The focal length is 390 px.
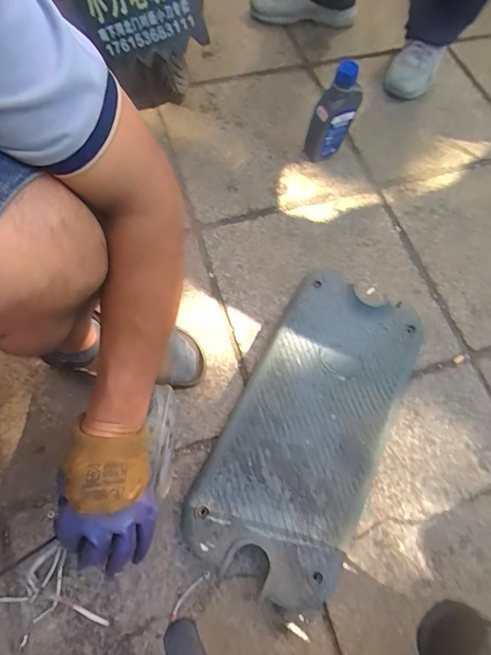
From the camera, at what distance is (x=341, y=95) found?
2.398 ft

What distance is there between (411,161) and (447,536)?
79.7 centimetres

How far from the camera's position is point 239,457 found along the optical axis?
590mm

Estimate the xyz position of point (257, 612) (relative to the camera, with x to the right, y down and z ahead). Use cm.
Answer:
(1.7, 40.9, 55.6)

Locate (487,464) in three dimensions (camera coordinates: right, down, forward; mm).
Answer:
(408, 231, 652)

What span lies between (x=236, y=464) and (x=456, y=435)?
383 mm

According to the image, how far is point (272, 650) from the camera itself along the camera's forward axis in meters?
0.54

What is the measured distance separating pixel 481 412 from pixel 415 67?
2.857ft

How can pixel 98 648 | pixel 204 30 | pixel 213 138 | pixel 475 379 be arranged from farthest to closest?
pixel 213 138
pixel 475 379
pixel 204 30
pixel 98 648

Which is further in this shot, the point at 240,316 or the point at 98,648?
the point at 240,316

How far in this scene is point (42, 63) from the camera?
0.657 feet

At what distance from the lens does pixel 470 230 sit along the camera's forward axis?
33.19 inches

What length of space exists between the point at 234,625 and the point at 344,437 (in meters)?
0.31

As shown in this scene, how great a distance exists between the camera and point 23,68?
194mm

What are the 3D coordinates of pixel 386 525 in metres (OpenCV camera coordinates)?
(0.220, 0.309, 0.605)

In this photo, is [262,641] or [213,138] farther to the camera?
[213,138]

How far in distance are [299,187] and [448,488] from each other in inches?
25.20

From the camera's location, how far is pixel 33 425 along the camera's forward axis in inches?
24.15

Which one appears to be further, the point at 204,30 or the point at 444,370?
the point at 444,370

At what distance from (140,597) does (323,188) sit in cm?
81.4

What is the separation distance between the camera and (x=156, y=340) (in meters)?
0.35

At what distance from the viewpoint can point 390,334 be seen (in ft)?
2.28

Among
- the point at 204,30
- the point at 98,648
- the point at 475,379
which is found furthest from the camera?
the point at 475,379
